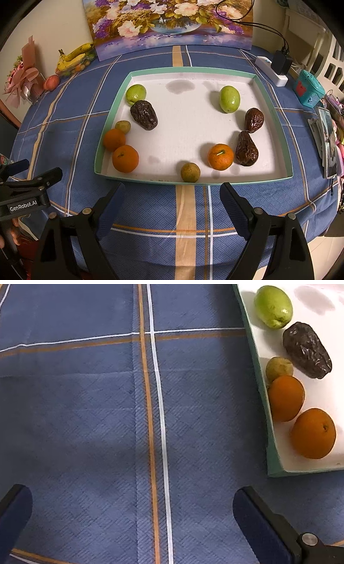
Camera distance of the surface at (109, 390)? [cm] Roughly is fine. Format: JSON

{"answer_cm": 20}

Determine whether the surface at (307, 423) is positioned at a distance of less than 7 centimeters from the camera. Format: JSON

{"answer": false}

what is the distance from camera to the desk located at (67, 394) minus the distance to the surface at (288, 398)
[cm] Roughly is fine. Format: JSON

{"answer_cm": 3}

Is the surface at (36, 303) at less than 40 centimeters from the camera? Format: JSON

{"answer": true}

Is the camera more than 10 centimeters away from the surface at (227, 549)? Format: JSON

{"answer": true}

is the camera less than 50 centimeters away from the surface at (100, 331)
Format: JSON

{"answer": true}

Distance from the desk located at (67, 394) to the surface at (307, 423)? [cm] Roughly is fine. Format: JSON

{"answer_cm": 20}

